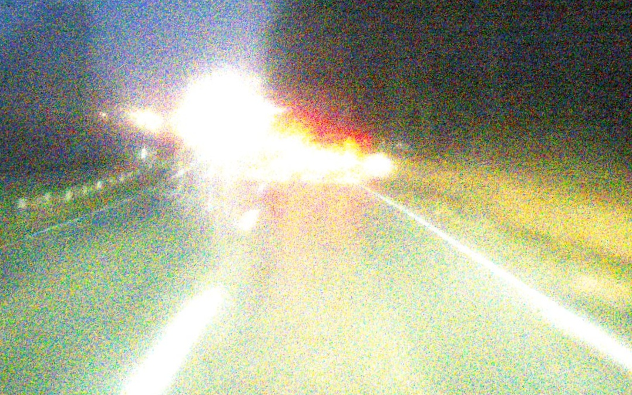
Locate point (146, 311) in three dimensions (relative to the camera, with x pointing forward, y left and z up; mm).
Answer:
(8740, 1542, -988)

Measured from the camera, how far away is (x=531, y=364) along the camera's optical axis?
674 cm

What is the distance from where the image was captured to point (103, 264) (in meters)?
12.0

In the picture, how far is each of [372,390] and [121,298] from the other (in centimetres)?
379

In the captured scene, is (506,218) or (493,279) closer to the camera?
(493,279)

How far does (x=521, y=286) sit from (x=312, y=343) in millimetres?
3963

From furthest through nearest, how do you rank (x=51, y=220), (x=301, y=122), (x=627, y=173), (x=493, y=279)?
(x=301, y=122), (x=627, y=173), (x=51, y=220), (x=493, y=279)

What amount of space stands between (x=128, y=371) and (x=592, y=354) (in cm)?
343

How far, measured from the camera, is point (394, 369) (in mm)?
6833

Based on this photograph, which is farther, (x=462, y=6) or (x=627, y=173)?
(x=462, y=6)

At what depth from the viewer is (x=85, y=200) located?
73.7 ft

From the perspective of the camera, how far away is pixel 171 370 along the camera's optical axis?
262 inches

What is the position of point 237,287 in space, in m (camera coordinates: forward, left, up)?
(10.34, 0.85, -0.93)

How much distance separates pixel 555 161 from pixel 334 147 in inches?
282

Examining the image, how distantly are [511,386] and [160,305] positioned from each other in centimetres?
403

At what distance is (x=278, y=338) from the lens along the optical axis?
305 inches

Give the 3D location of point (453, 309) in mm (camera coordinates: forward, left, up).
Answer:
(8853, -1278, -988)

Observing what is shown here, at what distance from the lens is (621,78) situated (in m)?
23.5

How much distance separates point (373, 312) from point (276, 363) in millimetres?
1932

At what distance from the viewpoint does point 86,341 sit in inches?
296

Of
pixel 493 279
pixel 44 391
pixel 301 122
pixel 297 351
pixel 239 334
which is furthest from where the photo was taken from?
pixel 301 122

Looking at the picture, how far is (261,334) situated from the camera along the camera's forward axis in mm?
7823

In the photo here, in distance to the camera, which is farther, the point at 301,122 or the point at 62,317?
the point at 301,122
